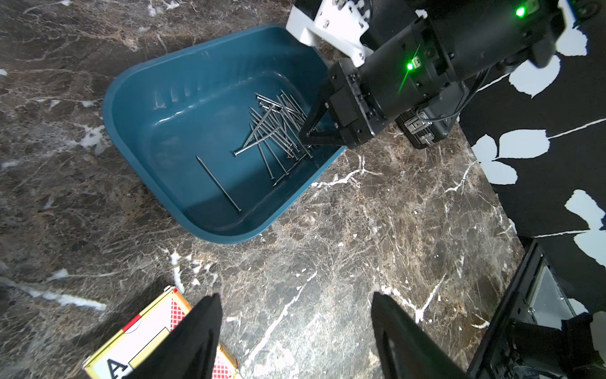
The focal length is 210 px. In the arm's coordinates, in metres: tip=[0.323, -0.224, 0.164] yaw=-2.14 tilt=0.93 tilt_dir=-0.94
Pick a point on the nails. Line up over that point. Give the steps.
Nails: at (278, 131)
Going straight down, the gripper lands at: (234, 287)
Gap right in the picture ≈ 0.038 m
Gap up in the picture ≈ 0.181 m
Picture right, in the arm's axes = (cos(yaw), sin(yaw)) = (cos(-2.14), sin(-2.14)) = (-0.539, -0.842)
Picture up, in the arm's axes = (-sin(yaw), cos(yaw)) = (0.842, -0.539)
Move = gap right × picture right + gap up × picture up = 0.038 × (-0.539, -0.842) + 0.181 × (0.842, -0.539) = (0.132, -0.130) m
Goal = tip + move = (0.323, -0.224) + (0.132, -0.130) = (0.455, -0.354) m
Distance to move = √(0.132² + (-0.130)²) = 0.185 m
Already lined up (within 0.02 m)? 0.185 ≥ 0.02, so no
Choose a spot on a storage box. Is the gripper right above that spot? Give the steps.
Storage box: at (141, 108)
Going straight down, the gripper lands at: (234, 287)
Gap right in the picture ≈ -0.107 m
Gap up in the picture ≈ 0.144 m
Picture right, in the arm's axes = (cos(yaw), sin(yaw)) = (cos(-2.14), sin(-2.14)) = (-0.539, -0.842)
Picture up, in the arm's axes = (-sin(yaw), cos(yaw)) = (0.842, -0.539)
Move = gap right × picture right + gap up × picture up = -0.107 × (-0.539, -0.842) + 0.144 × (0.842, -0.539) = (0.179, 0.012) m
Goal = tip + move = (0.323, -0.224) + (0.179, 0.012) = (0.502, -0.212) m
Distance to move = √(0.179² + 0.012²) = 0.179 m
Lined up (within 0.02 m)? 0.179 ≥ 0.02, so no
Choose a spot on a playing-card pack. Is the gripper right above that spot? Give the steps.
Playing-card pack: at (147, 334)
Going straight down, the gripper lands at: (234, 287)
Gap right in the picture ≈ -0.067 m
Gap up in the picture ≈ -0.030 m
Picture right, in the arm's axes = (cos(yaw), sin(yaw)) = (cos(-2.14), sin(-2.14)) = (-0.539, -0.842)
Picture up, in the arm's axes = (-sin(yaw), cos(yaw)) = (0.842, -0.539)
Move = gap right × picture right + gap up × picture up = -0.067 × (-0.539, -0.842) + (-0.030) × (0.842, -0.539) = (0.011, 0.073) m
Goal = tip + move = (0.323, -0.224) + (0.011, 0.073) = (0.334, -0.151) m
Distance to move = √(0.011² + 0.073²) = 0.074 m
Lined up (within 0.02 m)? 0.074 ≥ 0.02, so no
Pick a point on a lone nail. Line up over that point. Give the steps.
Lone nail: at (218, 183)
Going straight down, the gripper lands at: (234, 287)
Gap right in the picture ≈ -0.030 m
Gap up in the picture ≈ 0.098 m
Picture right, in the arm's axes = (cos(yaw), sin(yaw)) = (cos(-2.14), sin(-2.14)) = (-0.539, -0.842)
Picture up, in the arm's axes = (-sin(yaw), cos(yaw)) = (0.842, -0.539)
Move = gap right × picture right + gap up × picture up = -0.030 × (-0.539, -0.842) + 0.098 × (0.842, -0.539) = (0.099, -0.028) m
Goal = tip + move = (0.323, -0.224) + (0.099, -0.028) = (0.422, -0.252) m
Distance to move = √(0.099² + (-0.028)²) = 0.103 m
Already lined up (within 0.02 m)? 0.103 ≥ 0.02, so no
